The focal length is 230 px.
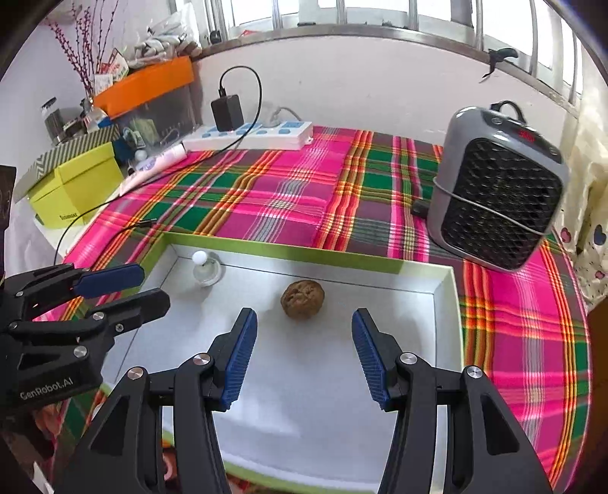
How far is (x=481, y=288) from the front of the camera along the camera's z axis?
0.160 metres

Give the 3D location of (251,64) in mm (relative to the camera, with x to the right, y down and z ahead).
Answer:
(-114, -431, 387)

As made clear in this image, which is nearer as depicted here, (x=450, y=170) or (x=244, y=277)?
(x=450, y=170)

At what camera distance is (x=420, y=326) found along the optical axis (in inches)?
5.83

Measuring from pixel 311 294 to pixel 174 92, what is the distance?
0.563m

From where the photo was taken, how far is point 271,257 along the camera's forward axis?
0.177m

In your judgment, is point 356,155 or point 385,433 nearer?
point 385,433

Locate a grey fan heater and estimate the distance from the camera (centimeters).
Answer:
[498, 189], 12.0 centimeters

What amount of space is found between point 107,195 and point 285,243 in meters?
0.414

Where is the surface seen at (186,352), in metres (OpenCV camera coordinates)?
(-0.087, 0.073, 0.149)

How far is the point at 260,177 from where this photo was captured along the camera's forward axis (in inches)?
11.41

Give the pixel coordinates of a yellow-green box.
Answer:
[76, 189]

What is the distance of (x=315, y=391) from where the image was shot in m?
0.129

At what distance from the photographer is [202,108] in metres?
0.502

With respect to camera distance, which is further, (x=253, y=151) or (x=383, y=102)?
(x=383, y=102)

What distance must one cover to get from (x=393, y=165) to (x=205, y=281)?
280 millimetres

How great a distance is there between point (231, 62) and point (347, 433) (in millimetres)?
655

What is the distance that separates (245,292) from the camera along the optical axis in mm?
180

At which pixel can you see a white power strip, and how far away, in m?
(251, 134), 0.344 m

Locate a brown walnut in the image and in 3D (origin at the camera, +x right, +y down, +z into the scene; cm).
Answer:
(302,298), at (0.0, 2.8, 14.9)

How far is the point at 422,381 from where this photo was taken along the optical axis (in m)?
0.062
